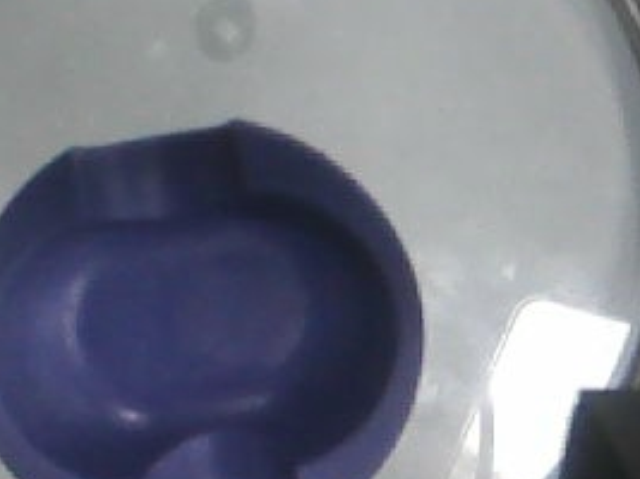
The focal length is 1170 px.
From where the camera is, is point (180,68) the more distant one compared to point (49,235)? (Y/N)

Y

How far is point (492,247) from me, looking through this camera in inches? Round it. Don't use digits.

eight inches

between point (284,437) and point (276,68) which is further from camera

point (276,68)

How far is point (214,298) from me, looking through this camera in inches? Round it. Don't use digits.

six inches

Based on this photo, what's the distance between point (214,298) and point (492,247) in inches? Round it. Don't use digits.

three inches

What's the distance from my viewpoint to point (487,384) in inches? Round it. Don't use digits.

nine inches

